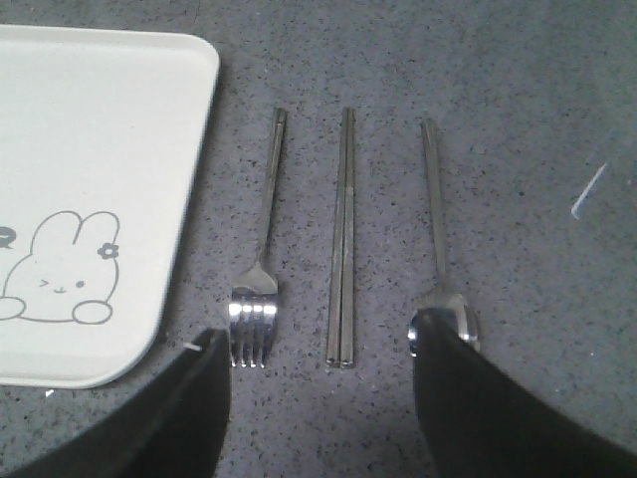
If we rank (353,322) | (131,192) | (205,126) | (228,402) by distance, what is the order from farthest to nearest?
(205,126) > (131,192) > (353,322) > (228,402)

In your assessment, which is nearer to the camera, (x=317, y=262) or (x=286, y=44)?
(x=317, y=262)

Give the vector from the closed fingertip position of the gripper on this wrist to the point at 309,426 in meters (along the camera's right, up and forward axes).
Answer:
(-0.006, -0.063, 0.117)

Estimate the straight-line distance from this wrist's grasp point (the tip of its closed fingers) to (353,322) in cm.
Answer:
14.9

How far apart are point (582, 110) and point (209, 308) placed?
0.975 feet

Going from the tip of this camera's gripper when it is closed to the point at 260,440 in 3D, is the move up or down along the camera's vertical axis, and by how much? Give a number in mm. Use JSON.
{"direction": "down", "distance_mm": 67}

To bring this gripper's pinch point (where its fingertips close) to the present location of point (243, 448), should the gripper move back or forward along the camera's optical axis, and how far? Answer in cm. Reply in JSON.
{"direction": "forward", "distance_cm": 11.1}

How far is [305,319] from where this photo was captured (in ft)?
0.866

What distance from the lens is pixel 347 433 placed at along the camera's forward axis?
0.232 meters

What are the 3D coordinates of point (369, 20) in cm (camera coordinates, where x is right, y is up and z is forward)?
(4.6, 17.4, 41.5)

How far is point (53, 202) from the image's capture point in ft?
0.988

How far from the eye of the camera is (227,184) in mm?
314

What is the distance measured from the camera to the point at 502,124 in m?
0.349

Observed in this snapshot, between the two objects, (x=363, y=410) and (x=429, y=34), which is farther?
(x=429, y=34)

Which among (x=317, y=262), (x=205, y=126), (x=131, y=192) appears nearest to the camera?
(x=317, y=262)

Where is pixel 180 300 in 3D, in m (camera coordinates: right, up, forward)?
(-0.074, -0.040, 0.268)

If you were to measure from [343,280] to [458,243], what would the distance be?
0.242 feet

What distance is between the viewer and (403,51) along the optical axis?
39.3 cm

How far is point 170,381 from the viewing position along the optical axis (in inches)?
3.45

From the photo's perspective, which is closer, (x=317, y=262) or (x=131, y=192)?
(x=317, y=262)

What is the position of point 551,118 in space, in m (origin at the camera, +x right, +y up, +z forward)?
(0.169, 0.078, 0.353)

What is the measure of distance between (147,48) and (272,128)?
0.127m

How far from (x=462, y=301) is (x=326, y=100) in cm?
17.6

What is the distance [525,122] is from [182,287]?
10.19 inches

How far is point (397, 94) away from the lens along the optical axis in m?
0.365

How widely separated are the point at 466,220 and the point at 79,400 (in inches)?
9.19

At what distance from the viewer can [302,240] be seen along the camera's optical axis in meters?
0.292
